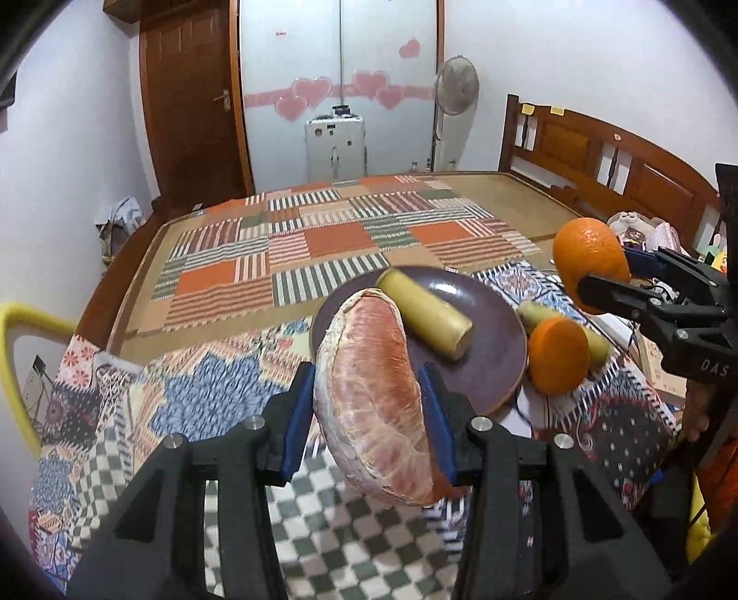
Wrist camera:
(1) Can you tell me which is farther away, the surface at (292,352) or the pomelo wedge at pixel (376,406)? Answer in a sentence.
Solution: Between the surface at (292,352) and the pomelo wedge at pixel (376,406), the more distant from the lens is the surface at (292,352).
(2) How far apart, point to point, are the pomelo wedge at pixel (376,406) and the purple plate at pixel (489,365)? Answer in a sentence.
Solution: Measured in 3D, the distance from the pomelo wedge at pixel (376,406) to the purple plate at pixel (489,365) is 16.6 cm.
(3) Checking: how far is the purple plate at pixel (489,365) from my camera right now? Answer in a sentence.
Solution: From where the picture was taken, the purple plate at pixel (489,365) is about 22.6 cm away.
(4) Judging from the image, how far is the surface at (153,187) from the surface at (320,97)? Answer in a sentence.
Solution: A string stretched from the surface at (153,187) to the surface at (320,97) would measure 171.5 cm.
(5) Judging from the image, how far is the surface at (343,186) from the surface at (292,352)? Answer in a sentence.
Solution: Measured in 3D, the distance from the surface at (343,186) to the surface at (292,352) is 105.6 cm.
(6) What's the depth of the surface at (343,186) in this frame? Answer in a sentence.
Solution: In this image, the depth of the surface at (343,186) is roughly 116.7 cm.
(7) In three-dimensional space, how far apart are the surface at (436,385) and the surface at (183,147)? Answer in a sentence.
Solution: A string stretched from the surface at (436,385) to the surface at (183,147) would measure 273.8 cm.
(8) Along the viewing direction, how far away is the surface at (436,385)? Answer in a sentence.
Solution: The camera depth at the surface at (436,385) is 9.9 cm.
